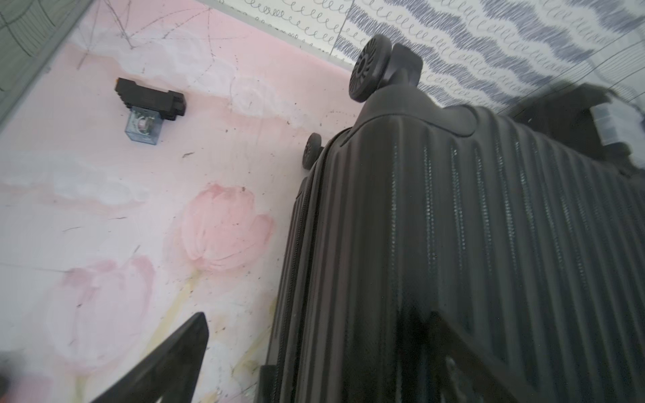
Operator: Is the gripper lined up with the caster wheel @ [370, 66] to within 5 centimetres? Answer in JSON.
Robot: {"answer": false}
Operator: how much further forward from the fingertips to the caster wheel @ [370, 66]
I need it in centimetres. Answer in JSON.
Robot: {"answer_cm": 12.3}
